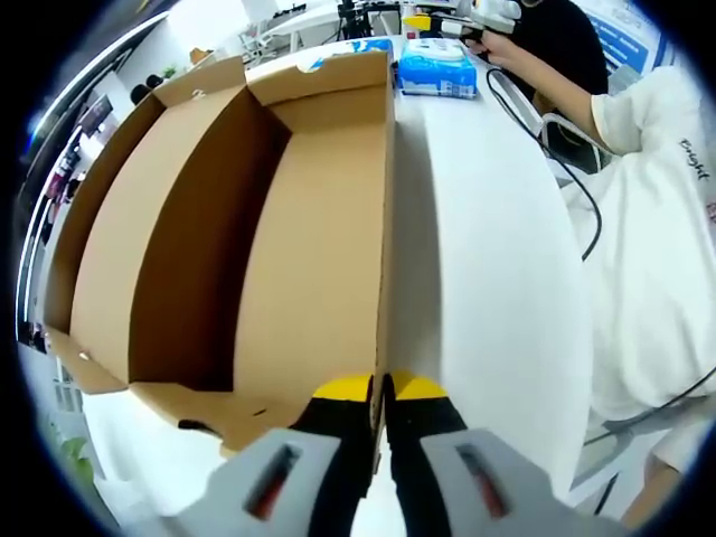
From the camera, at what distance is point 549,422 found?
0.115m

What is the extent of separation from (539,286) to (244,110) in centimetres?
30.7

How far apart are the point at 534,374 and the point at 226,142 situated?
0.312m

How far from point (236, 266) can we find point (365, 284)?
11.9 cm

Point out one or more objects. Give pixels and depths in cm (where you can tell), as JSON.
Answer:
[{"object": "white table", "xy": [492, 280], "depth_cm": 15.8}, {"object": "blue tissue pack", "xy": [433, 67]}, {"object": "open cardboard shoe box", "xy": [224, 225], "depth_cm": 17.2}]

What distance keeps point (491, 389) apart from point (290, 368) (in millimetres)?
143

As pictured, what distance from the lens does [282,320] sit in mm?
163

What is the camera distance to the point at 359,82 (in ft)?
0.537

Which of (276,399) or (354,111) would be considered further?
(354,111)

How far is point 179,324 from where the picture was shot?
4.91 inches

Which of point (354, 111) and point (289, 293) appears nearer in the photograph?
point (289, 293)

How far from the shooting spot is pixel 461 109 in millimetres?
226

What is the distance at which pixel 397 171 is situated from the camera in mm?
200

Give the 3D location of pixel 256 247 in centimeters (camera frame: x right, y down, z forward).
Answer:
(-10.3, -2.1, 18.7)

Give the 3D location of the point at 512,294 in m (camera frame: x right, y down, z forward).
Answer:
(0.102, 0.017, 0.153)

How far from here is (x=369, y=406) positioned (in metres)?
0.077

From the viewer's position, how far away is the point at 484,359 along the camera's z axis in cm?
14.2
